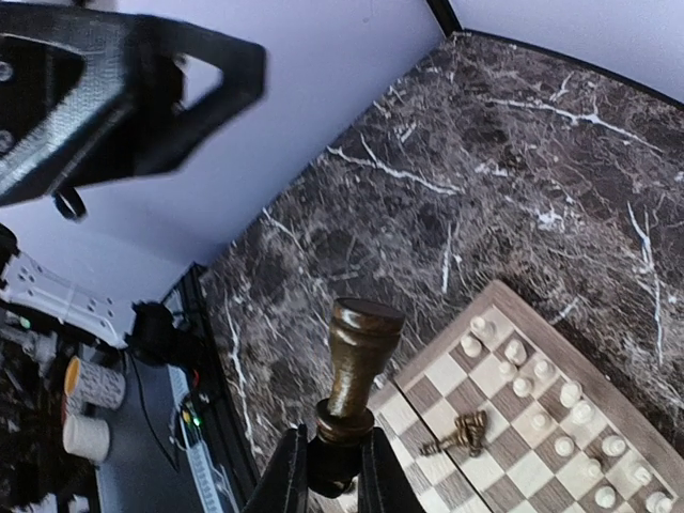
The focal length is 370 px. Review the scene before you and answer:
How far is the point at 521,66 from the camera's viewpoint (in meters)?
0.460

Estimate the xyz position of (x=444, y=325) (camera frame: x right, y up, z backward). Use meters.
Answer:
(0.118, -0.072, -0.371)

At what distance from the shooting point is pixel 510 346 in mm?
269

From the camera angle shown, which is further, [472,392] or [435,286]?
[435,286]

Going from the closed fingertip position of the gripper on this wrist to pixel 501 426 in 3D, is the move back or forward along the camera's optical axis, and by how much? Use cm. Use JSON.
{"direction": "forward", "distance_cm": 17.3}

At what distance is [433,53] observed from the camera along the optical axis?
596mm

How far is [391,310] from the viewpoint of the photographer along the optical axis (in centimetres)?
8.6

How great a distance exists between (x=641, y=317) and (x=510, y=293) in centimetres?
13.5

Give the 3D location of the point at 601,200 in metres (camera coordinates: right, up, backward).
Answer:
(0.289, 0.061, -0.318)

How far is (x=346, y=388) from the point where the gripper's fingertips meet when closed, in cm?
2.4

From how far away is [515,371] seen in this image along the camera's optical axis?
279mm

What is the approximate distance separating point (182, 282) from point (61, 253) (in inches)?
10.35

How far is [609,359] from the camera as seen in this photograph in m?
0.254

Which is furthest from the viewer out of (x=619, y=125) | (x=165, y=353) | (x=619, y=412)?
(x=165, y=353)

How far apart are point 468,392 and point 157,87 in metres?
0.321

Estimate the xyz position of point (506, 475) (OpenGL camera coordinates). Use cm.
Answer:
(14.5, -18.1, -24.4)

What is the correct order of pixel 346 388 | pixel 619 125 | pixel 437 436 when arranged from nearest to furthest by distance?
pixel 346 388 < pixel 437 436 < pixel 619 125

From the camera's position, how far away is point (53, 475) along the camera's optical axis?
2.114m

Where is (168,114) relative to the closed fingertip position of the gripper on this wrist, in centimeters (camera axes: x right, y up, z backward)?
(-6.3, 10.6, -3.0)

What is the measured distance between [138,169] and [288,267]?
429 millimetres

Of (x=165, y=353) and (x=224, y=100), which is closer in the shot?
(x=224, y=100)

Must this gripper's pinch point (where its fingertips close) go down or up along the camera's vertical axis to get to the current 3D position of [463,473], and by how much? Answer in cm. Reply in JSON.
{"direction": "down", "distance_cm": 13.6}

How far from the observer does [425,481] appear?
280mm

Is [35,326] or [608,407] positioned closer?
[608,407]

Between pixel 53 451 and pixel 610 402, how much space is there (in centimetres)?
380.6

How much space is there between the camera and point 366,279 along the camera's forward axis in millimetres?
458

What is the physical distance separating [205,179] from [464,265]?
0.474 meters
